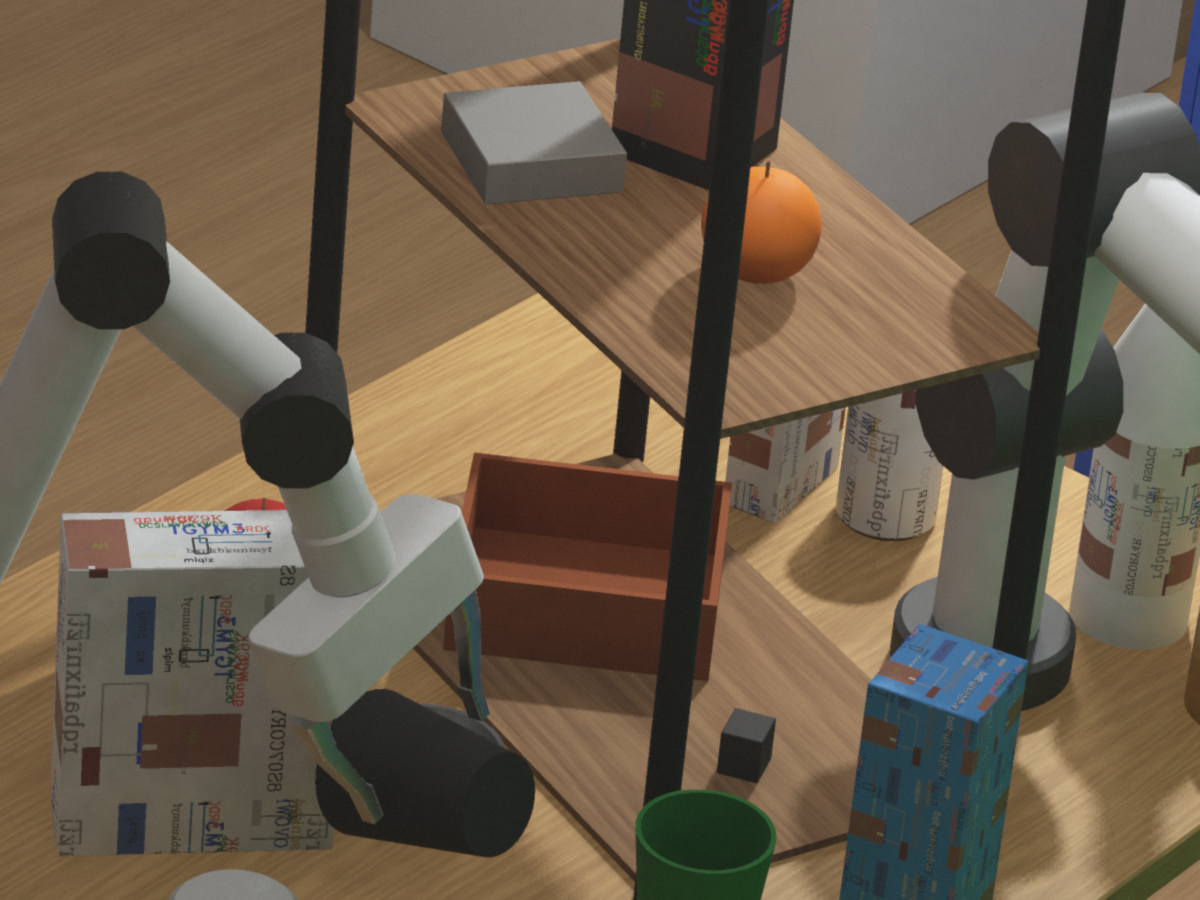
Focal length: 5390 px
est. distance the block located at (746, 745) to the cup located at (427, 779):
1.0 ft
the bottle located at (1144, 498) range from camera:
11.0 ft
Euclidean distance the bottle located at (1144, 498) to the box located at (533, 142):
1.5 ft
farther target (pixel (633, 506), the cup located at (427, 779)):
Pixel (633, 506)
